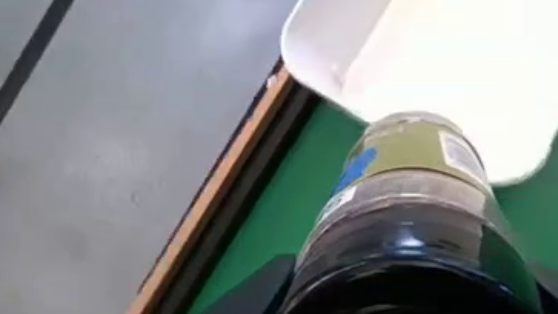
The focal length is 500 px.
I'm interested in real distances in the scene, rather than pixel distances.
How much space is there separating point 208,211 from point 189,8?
1214 millimetres

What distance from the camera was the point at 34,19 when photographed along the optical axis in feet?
5.402

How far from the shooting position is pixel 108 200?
1417 mm

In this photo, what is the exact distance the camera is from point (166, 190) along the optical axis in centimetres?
135.2

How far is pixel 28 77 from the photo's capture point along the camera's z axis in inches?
63.38

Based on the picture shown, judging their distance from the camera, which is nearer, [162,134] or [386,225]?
[386,225]

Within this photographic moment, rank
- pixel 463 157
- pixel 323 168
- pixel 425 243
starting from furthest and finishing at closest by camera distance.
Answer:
pixel 323 168
pixel 463 157
pixel 425 243

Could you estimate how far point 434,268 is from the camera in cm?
6.8

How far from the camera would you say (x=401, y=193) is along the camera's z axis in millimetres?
91

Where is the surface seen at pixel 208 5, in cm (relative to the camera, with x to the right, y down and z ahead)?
(-18.5, -40.7, 141.6)

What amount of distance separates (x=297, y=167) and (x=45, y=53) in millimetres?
1490

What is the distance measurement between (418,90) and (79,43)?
1451 mm

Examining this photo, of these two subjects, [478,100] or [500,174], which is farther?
[478,100]

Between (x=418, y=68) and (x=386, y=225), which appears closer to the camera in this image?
(x=386, y=225)

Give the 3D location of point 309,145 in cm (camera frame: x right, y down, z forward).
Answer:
(2.1, -0.7, 32.3)

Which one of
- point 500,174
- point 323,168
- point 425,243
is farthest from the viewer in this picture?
point 323,168

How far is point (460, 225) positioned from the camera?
7.9cm

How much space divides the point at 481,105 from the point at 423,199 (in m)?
0.220

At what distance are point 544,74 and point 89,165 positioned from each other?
1369 mm

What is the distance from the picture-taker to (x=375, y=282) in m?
0.071

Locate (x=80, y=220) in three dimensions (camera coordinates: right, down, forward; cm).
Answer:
(-54.1, 17.9, 144.1)

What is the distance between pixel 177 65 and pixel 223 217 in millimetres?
1155

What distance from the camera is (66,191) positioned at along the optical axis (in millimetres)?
1479
